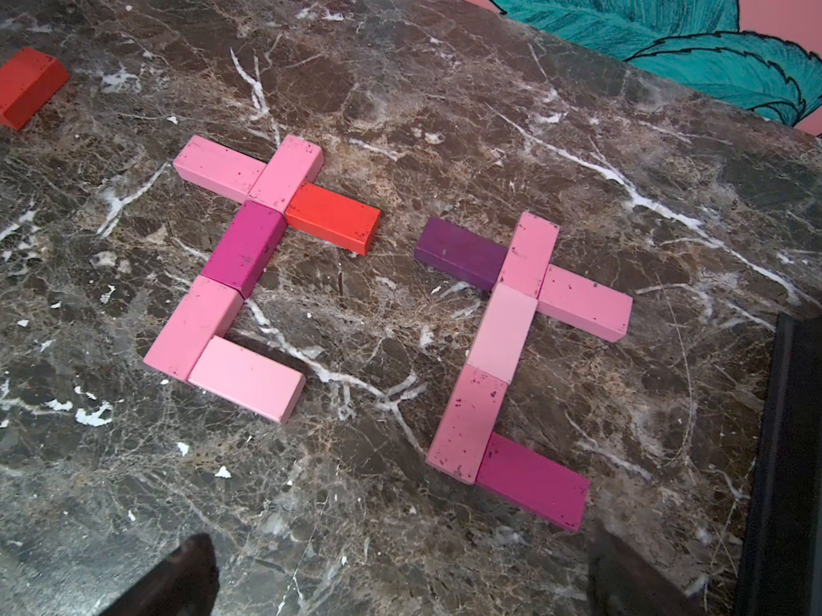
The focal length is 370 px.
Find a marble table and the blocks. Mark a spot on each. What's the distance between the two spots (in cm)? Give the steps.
Marble table: pixel (45, 503), depth ~ 20.4 cm
Blocks: pixel (246, 379), depth ~ 22.0 cm
Gap in the image plane ~ 12.2 cm
Depth gap = 22.0 - 20.4 = 1.6 cm
Distance = sqrt(gap in the image plane**2 + depth gap**2) = sqrt(12.2**2 + 1.6**2) = 12.3 cm
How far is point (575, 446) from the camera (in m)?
0.234
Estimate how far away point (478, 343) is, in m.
0.237
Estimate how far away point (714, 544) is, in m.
0.221
